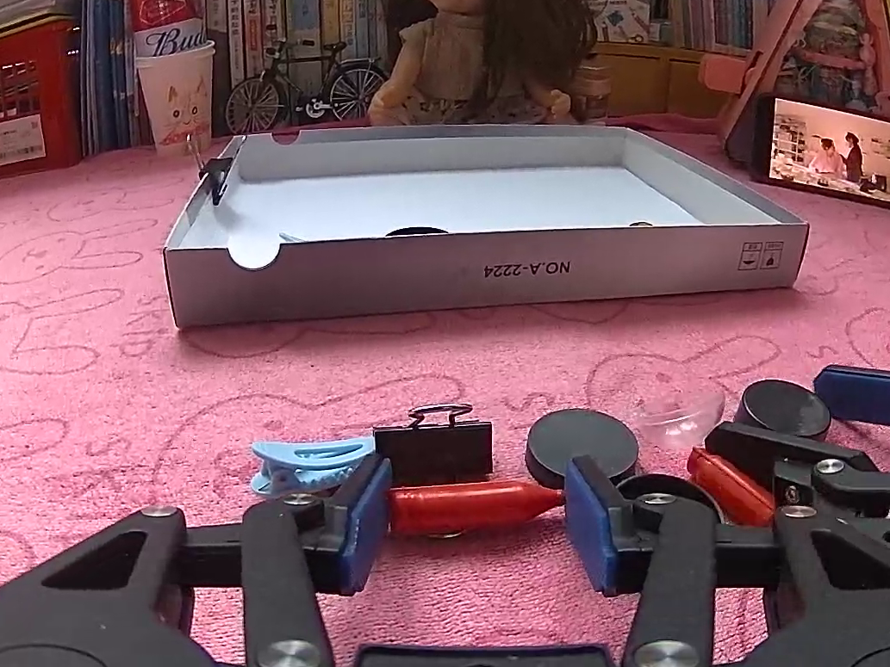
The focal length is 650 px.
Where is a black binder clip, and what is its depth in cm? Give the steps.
Position in the image: (451, 451)
Endpoints: (375, 449), (492, 440)
Apparent span = sqrt((492 - 375)^2 + (449 - 440)^2) = 117 px
Real span ≈ 3.2 cm
Depth = focal length * real span / apparent span = 650 * 3.2 / 117 = 17.8 cm
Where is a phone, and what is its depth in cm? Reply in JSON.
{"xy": [853, 156], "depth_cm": 48.1}
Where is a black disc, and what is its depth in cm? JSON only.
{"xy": [561, 435], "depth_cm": 19.1}
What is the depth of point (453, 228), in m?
0.362
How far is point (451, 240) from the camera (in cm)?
25.5
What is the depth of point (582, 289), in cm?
28.1
